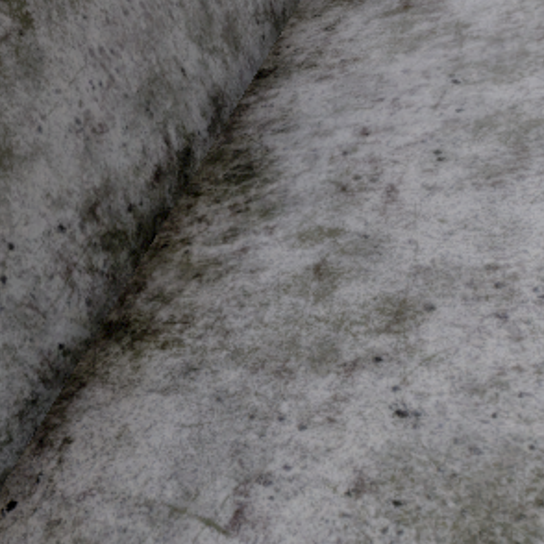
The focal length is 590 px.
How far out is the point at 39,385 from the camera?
4.81 feet

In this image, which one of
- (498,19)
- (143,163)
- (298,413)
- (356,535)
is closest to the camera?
(356,535)

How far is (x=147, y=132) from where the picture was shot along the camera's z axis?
74.9 inches

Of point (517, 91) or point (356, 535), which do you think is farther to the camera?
point (517, 91)

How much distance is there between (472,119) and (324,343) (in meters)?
0.93

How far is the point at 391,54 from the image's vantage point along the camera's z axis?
236 centimetres

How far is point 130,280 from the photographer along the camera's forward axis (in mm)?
1797

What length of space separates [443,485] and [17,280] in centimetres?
105

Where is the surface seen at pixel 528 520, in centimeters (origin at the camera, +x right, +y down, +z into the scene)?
(41, 40, 96)

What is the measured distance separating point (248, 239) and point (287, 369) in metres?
0.53

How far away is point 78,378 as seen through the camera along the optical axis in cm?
155

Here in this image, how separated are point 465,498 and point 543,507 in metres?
0.12

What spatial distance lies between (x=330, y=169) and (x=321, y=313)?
0.63 metres

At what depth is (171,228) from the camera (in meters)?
1.94

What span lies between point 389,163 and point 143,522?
122cm

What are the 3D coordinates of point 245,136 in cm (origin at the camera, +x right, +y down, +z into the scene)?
(-11, -51, 225)

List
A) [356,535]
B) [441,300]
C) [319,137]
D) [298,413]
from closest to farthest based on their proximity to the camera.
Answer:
[356,535] < [298,413] < [441,300] < [319,137]

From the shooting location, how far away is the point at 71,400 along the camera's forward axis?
149cm

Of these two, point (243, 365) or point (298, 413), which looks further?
point (243, 365)

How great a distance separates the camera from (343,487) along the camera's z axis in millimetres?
1100

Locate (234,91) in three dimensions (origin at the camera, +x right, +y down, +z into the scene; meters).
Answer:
(-0.16, -0.75, 2.46)

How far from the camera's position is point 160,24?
198 cm

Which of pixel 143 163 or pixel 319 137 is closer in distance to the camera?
pixel 143 163
